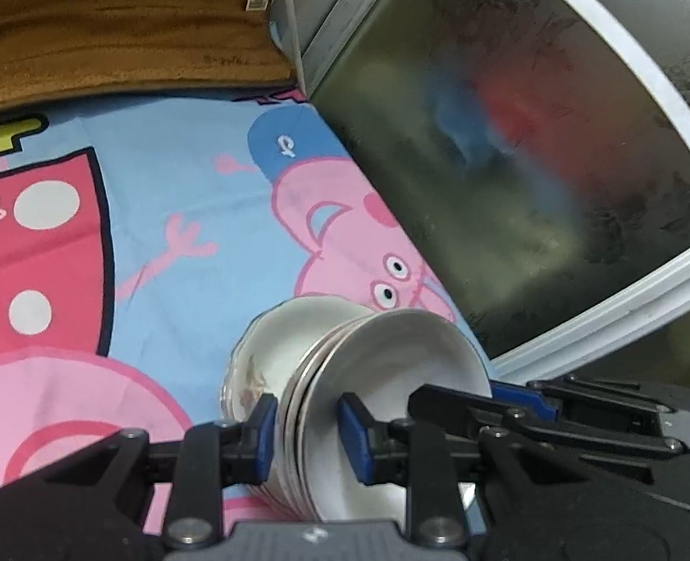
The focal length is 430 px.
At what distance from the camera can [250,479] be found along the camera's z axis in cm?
9.3

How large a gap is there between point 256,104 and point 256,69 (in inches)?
1.79

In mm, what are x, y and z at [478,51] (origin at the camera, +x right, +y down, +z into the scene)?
(136, -229, 366)

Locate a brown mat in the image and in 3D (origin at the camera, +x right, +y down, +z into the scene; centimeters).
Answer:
(77, 8), at (-21.5, -23.2, 24.6)

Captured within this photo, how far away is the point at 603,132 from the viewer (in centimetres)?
31.6

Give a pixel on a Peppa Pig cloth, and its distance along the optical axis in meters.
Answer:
[77, 255], 0.192 meters

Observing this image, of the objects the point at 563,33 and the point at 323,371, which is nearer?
the point at 323,371

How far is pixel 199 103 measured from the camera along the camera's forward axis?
0.964 ft

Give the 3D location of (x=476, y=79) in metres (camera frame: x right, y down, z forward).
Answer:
(0.135, -0.204, 0.382)

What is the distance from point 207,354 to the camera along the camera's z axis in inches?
8.18

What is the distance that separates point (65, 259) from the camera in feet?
0.62

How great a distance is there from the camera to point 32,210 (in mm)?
189

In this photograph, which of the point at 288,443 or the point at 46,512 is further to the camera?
the point at 288,443

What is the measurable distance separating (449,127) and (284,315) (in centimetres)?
31.9

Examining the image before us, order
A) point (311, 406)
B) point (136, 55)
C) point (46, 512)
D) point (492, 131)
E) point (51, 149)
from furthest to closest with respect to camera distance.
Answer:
point (492, 131)
point (136, 55)
point (51, 149)
point (311, 406)
point (46, 512)

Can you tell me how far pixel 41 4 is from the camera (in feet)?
0.72

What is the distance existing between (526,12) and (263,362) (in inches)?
14.96

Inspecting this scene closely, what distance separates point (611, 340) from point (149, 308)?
0.36 meters

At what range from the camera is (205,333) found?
0.21 metres
